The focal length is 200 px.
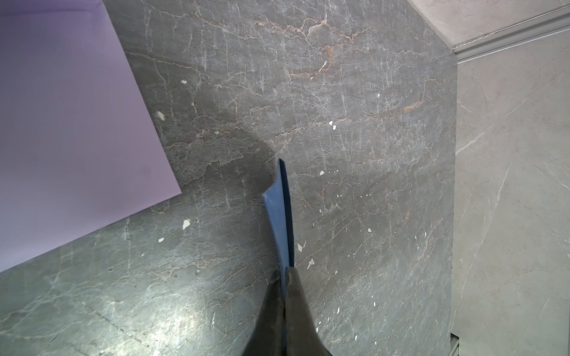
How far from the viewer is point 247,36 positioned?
161 mm

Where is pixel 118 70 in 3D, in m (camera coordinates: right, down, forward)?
(-0.095, -0.054, 0.114)

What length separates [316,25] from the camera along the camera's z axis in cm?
20.6

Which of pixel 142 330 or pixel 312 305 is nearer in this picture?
pixel 142 330

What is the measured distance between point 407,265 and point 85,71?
1.476ft

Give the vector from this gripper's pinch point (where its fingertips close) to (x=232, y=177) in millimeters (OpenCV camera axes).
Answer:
(-41, -45, 61)

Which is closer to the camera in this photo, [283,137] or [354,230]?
[283,137]

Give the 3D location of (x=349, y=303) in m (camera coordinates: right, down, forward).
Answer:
(0.081, 0.156, 0.250)

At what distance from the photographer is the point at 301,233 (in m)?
0.201

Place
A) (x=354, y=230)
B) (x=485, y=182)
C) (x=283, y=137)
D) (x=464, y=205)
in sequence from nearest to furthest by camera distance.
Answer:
(x=283, y=137)
(x=354, y=230)
(x=485, y=182)
(x=464, y=205)

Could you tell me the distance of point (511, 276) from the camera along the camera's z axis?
469mm

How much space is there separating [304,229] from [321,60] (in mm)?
167

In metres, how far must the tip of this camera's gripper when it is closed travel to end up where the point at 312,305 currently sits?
0.146

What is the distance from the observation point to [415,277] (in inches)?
14.46

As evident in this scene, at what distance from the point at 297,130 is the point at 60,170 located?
161mm

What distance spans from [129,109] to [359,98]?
0.771 feet

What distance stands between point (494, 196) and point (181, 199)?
683mm

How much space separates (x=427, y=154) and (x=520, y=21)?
359 mm

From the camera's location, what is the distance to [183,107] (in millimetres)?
134

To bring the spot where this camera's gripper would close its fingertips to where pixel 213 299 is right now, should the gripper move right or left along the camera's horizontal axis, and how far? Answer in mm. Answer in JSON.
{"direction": "left", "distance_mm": 54}

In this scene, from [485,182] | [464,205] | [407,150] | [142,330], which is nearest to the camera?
[142,330]

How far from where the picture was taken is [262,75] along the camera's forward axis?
17.0cm

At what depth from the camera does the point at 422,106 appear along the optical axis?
36.8 cm

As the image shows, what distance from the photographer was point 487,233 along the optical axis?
19.57 inches

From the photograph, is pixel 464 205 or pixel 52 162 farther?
pixel 464 205

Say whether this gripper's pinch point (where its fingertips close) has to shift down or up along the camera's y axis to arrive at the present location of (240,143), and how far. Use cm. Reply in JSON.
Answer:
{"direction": "up", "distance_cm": 7.0}

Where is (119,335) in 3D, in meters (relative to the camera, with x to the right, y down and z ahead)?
(-0.097, 0.091, 0.117)
